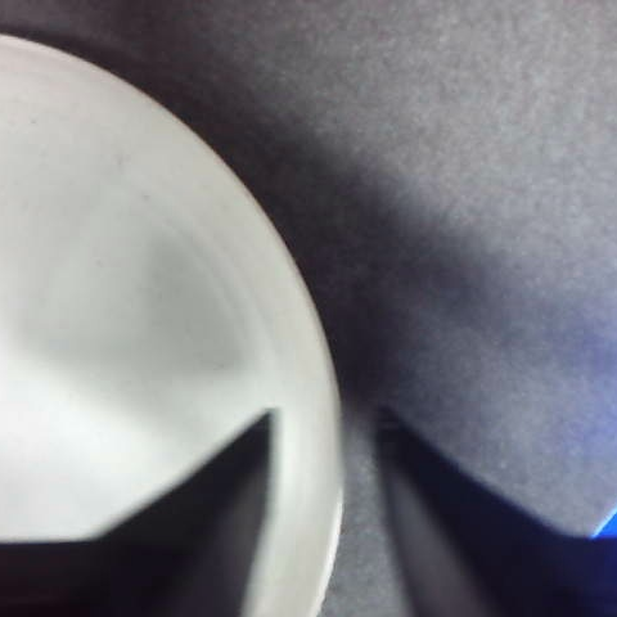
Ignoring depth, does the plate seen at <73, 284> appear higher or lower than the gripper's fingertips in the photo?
In the photo, the plate seen at <73, 284> appears higher than the gripper's fingertips.
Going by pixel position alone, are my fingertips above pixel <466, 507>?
Yes.
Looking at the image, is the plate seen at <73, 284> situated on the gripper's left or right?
For the plate seen at <73, 284>, it's left.
